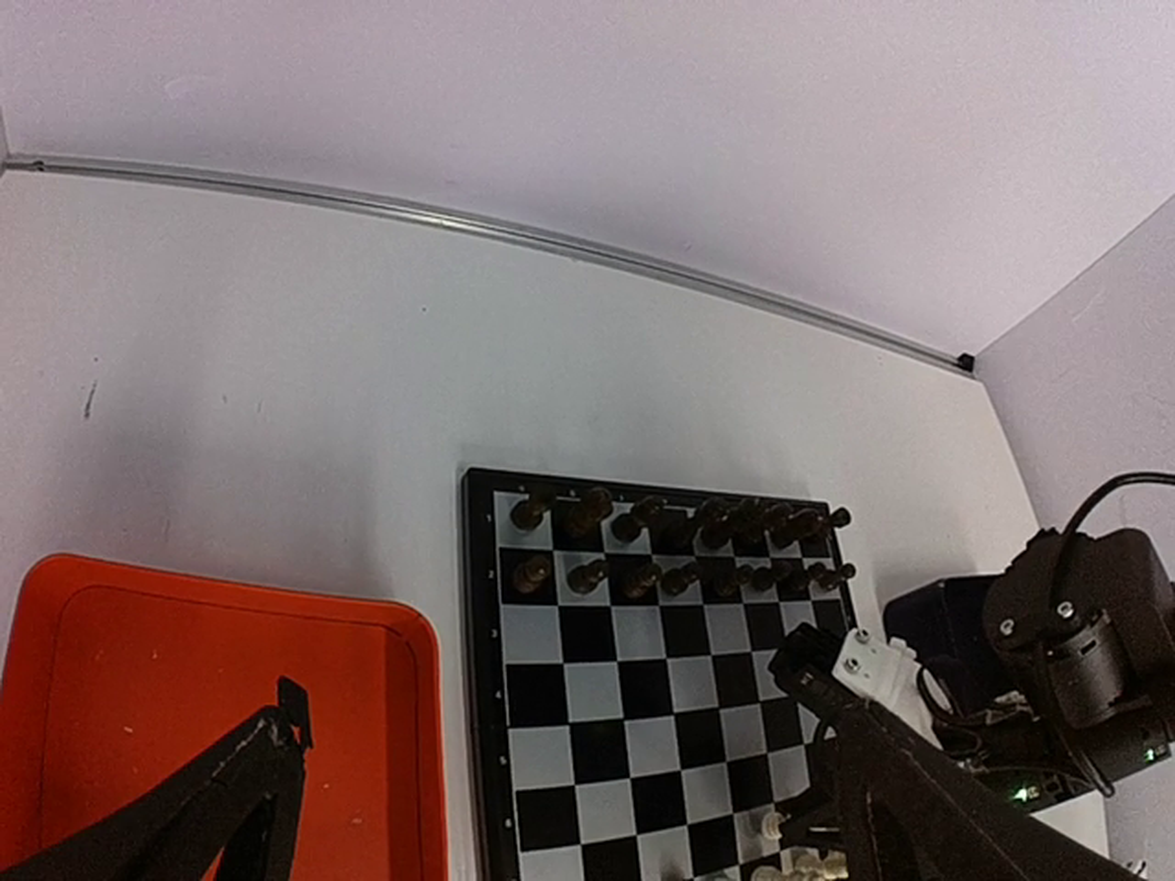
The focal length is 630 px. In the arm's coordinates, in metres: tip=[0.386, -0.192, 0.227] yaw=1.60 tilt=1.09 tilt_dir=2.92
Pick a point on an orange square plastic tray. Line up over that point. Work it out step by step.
Orange square plastic tray: at (136, 665)
Going straight down, the gripper lands at: (369, 773)
Gap right in the picture ≈ -0.119 m
Gap up in the picture ≈ 0.029 m
Picture right, in the arm's axes = (cos(yaw), sin(yaw)) = (cos(1.60), sin(1.60)) = (-0.029, 1.000)
Picture up, in the arm's axes = (-sin(yaw), cos(yaw)) = (-1.000, -0.029)
Move = gap right × picture right + gap up × picture up = -0.119 × (-0.029, 1.000) + 0.029 × (-1.000, -0.029) = (-0.026, -0.120) m
Target = tip + move = (0.386, -0.192) + (-0.026, -0.120) = (0.360, -0.312) m
Distance to move = √((-0.026)² + (-0.120)²) = 0.123 m
Already lined up (within 0.02 m)? 0.123 ≥ 0.02, so no
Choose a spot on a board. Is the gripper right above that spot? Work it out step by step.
Board: at (637, 738)
Going straight down, the gripper lands at: (369, 773)
Gap right in the picture ≈ 0.136 m
Gap up in the picture ≈ 0.026 m
Picture right, in the arm's axes = (cos(yaw), sin(yaw)) = (cos(1.60), sin(1.60)) = (-0.029, 1.000)
Picture up, in the arm's axes = (-sin(yaw), cos(yaw)) = (-1.000, -0.029)
Move = gap right × picture right + gap up × picture up = 0.136 × (-0.029, 1.000) + 0.026 × (-1.000, -0.029) = (-0.030, 0.135) m
Target = tip + move = (0.386, -0.192) + (-0.030, 0.135) = (0.356, -0.057) m
Distance to move = √((-0.030)² + 0.135²) = 0.138 m
Lined up (within 0.02 m)? 0.138 ≥ 0.02, so no
